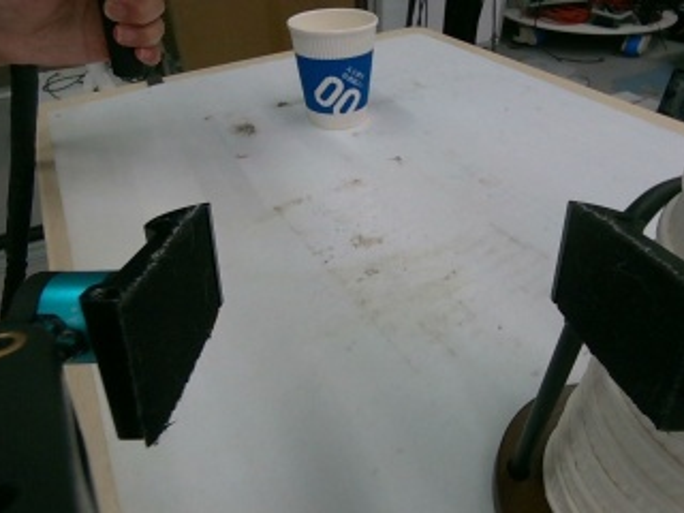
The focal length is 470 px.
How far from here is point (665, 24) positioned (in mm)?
2643

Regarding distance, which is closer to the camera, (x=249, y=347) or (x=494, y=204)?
(x=249, y=347)

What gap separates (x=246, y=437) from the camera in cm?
21.1

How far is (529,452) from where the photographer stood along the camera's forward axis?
0.560ft

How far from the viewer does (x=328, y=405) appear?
222 mm

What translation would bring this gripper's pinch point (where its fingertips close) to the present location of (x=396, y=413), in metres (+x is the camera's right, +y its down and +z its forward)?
(0.015, 0.067, 0.104)

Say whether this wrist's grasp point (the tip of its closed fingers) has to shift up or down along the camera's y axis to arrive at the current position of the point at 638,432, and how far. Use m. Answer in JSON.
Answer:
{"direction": "down", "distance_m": 0.040}

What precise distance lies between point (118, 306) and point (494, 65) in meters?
0.60

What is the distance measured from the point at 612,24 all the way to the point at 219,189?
3.08m

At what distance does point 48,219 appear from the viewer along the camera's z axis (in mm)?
352

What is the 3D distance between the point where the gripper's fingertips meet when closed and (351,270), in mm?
182

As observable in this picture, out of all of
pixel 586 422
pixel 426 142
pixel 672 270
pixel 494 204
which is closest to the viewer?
pixel 672 270

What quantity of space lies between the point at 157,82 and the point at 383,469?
53.2 centimetres

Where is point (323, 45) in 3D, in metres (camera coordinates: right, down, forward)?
(-0.015, -0.180, 0.395)

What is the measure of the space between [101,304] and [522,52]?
10.228ft

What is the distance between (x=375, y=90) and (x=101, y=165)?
29.2cm

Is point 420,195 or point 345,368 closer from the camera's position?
point 345,368

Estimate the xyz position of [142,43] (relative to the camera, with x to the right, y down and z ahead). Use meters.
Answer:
(-0.145, -0.155, 0.339)

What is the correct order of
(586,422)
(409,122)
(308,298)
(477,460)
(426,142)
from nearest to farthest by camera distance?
1. (586,422)
2. (477,460)
3. (308,298)
4. (426,142)
5. (409,122)

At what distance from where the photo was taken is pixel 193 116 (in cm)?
48.1

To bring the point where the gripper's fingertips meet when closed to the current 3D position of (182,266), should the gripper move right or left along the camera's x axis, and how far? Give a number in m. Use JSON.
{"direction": "left", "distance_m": 0.041}

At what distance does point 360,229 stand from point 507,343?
127 mm

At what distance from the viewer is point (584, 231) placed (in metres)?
0.10

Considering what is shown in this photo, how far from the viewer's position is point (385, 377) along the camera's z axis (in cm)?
23.2

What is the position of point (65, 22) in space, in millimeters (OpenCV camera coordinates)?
(-196, -166, 330)

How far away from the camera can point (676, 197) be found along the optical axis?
0.10 meters

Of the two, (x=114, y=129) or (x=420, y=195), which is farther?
(x=114, y=129)
